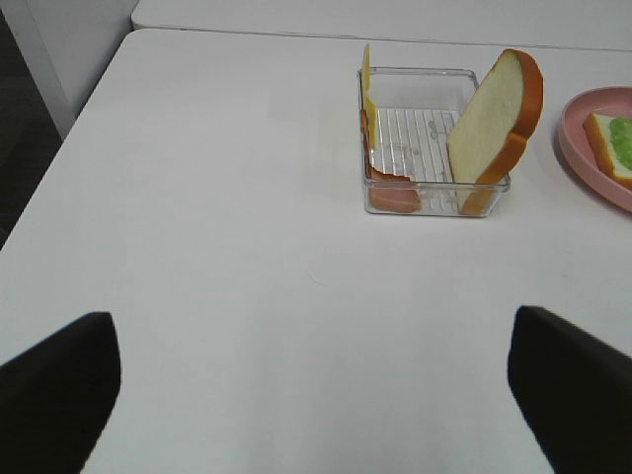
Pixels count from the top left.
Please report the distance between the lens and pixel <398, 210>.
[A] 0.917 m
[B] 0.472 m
B
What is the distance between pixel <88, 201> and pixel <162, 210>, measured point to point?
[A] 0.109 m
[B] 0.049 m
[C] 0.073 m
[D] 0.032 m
C
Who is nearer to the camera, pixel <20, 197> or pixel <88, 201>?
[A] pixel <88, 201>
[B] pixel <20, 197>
A
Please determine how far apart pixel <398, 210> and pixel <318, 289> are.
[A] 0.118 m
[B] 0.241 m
A
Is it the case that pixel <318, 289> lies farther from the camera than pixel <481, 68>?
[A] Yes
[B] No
B
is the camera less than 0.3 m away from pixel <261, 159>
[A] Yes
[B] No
B
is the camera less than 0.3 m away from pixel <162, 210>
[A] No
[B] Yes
A
